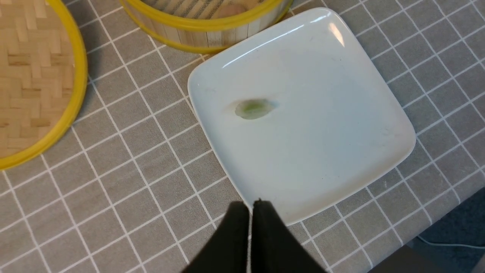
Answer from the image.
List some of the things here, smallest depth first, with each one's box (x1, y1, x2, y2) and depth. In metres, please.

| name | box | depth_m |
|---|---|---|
| bamboo steamer basket | [120, 0, 293, 53] | 0.399 |
| woven bamboo steamer lid | [0, 0, 87, 169] | 0.427 |
| green dumpling | [235, 99, 274, 119] | 0.439 |
| white square plate | [188, 8, 416, 224] | 0.448 |

